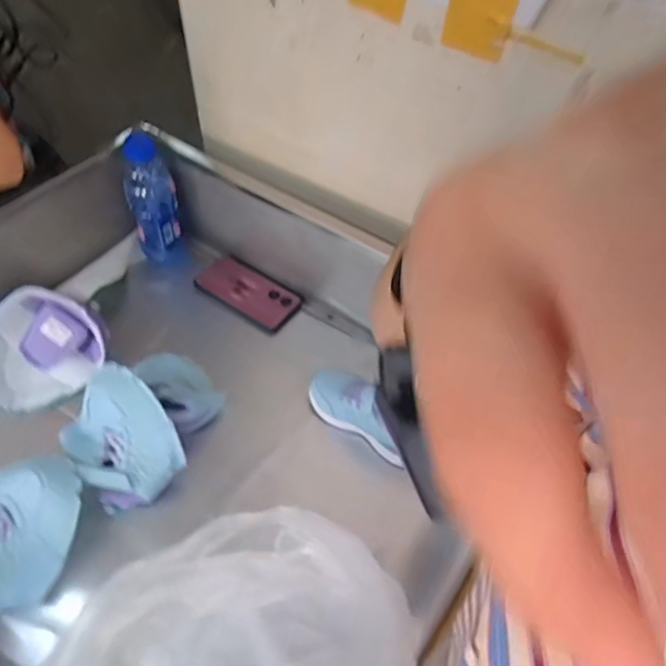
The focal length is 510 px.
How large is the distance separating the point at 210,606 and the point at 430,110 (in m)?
0.583

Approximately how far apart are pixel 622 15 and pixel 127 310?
71.5 cm

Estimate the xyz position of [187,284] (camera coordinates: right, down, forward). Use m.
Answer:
(-0.232, -0.077, 0.816)

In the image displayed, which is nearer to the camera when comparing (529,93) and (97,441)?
(529,93)

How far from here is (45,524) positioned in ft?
1.799

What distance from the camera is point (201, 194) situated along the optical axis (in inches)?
30.39

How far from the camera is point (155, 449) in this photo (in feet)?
1.925

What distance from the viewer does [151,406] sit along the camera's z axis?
581 mm

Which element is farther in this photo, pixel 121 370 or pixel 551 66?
pixel 121 370

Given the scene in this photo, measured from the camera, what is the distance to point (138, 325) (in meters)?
0.794

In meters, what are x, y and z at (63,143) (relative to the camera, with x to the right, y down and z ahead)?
(-0.612, -0.431, 1.164)

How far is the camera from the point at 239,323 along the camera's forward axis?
0.788 m

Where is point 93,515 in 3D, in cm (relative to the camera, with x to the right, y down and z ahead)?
(-27.2, 20.7, 58.1)

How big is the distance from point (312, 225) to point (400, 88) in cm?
19.3

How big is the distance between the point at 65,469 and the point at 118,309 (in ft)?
0.991

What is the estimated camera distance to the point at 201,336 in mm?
787

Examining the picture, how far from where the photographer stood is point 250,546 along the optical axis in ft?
1.775

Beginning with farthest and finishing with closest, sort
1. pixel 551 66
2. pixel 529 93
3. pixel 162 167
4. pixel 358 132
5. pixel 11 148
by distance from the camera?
pixel 162 167
pixel 358 132
pixel 11 148
pixel 529 93
pixel 551 66

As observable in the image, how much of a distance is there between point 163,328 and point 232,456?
251mm

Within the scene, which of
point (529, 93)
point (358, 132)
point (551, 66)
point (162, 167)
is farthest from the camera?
point (162, 167)

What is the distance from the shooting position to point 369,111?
640 mm

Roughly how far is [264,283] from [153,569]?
441 mm

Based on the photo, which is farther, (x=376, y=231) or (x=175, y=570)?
(x=376, y=231)
